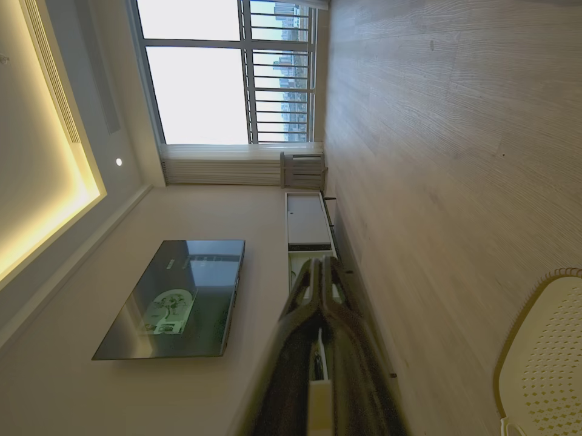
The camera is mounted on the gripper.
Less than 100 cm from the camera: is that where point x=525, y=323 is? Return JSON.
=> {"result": true}
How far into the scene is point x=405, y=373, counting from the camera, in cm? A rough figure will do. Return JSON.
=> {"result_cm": 129}
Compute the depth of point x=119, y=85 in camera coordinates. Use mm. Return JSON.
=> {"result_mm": 4217}
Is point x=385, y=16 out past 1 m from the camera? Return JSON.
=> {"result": true}
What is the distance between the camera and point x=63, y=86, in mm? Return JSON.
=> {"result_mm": 3266}
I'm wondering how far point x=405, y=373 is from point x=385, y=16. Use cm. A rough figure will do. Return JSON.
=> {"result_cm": 171}
